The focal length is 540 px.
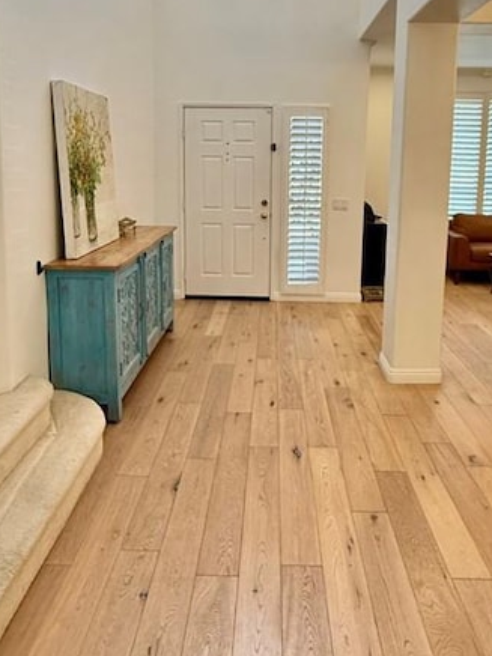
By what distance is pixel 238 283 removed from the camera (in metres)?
5.92

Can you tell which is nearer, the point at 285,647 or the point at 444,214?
the point at 285,647

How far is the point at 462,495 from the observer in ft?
8.91

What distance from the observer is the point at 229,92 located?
5.31 m

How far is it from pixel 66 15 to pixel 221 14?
2.53m

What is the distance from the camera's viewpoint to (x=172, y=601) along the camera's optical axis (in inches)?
85.0

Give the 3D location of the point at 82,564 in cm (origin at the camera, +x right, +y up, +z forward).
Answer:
(-62, -87, 234)

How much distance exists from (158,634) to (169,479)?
34.5 inches

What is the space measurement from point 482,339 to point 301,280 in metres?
1.92

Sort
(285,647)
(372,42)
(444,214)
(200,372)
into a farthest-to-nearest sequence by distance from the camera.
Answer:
(372,42), (200,372), (444,214), (285,647)

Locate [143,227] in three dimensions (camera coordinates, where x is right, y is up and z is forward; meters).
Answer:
(-0.86, 0.88, 4.57)

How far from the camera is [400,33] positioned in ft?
10.8

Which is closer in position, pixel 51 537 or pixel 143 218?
pixel 51 537

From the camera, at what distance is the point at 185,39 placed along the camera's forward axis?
17.0 ft

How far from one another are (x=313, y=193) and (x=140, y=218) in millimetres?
1827

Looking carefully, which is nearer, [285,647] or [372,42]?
[285,647]

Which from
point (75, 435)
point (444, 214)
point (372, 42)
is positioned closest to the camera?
point (75, 435)

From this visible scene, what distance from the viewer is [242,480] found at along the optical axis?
284cm

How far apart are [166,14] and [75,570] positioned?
16.4 ft

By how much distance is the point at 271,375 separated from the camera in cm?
405

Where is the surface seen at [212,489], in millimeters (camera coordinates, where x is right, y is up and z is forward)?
(-147, -719, 2771)

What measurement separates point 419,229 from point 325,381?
124 centimetres

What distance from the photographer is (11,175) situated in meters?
2.62
